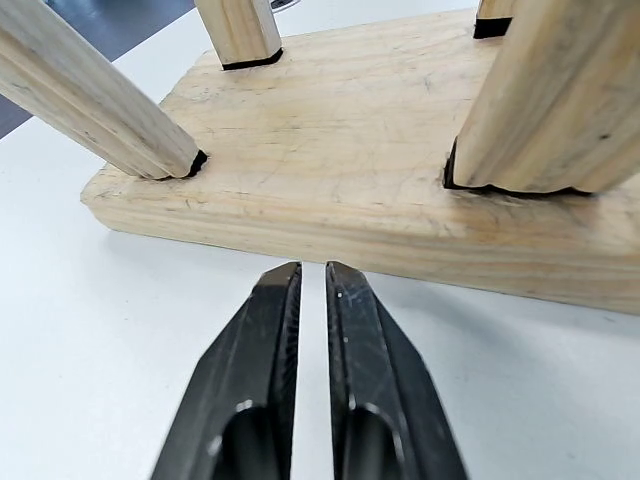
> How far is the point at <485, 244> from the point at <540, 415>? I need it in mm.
Straight line: 52 millimetres.
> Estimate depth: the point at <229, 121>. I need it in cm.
The camera is 17.2 centimetres from the point at <229, 121>.
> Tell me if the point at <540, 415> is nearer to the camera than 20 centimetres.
yes
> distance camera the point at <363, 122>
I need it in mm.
The camera is 139 millimetres from the point at <363, 122>.
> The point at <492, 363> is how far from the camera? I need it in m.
Close to 0.100 metres.
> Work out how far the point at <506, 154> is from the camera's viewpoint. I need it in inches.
3.2 inches from the camera.
